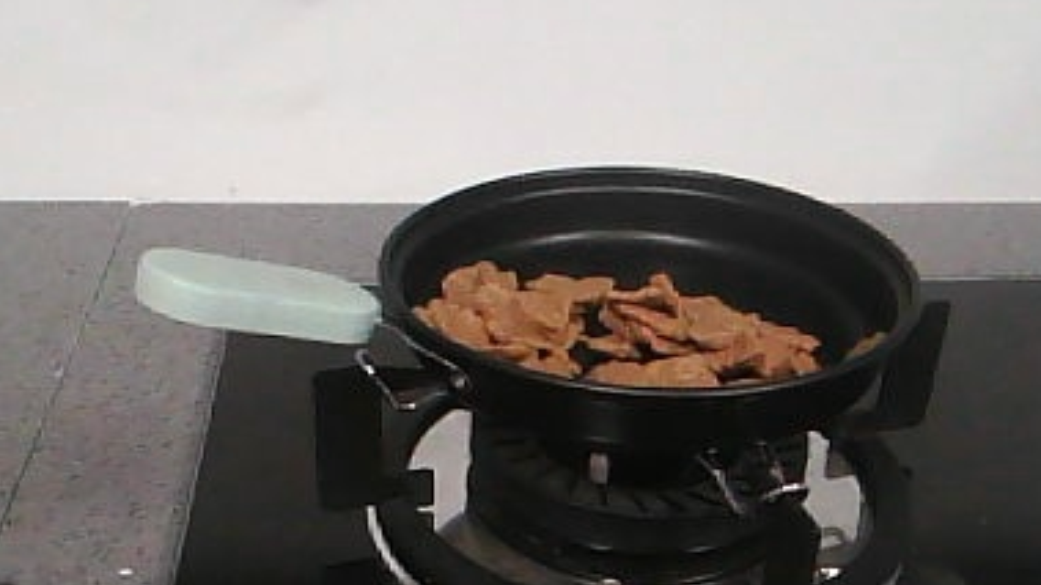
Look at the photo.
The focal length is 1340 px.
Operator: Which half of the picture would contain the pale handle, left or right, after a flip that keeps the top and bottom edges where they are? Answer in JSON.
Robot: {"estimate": "right"}
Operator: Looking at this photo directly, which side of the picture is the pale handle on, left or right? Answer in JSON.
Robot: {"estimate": "left"}
